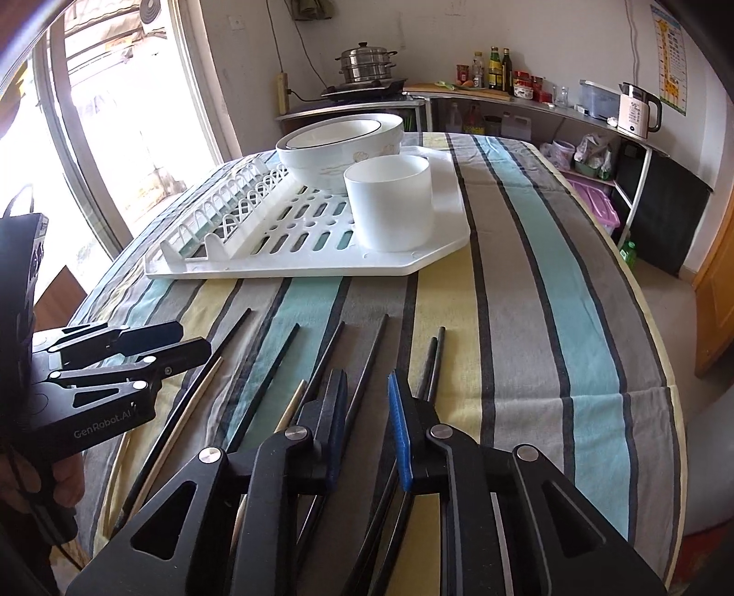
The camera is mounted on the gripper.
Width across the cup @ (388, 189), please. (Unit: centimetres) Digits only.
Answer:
6.1
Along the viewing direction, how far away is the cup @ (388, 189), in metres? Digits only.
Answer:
0.181
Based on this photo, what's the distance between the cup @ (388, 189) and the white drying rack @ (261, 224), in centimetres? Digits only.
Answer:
18.0
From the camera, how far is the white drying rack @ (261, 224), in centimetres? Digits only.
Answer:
29.9
